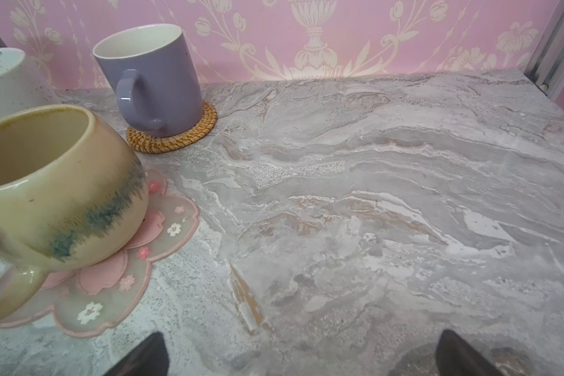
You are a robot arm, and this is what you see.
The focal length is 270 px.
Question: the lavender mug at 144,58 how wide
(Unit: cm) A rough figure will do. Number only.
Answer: 8

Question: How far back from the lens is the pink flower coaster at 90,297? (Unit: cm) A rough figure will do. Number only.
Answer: 20

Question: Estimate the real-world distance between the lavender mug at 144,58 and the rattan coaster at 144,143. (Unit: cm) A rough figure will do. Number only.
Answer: 9

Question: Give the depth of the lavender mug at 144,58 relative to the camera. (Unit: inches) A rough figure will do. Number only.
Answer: 10

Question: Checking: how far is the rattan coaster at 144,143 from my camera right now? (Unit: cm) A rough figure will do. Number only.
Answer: 31

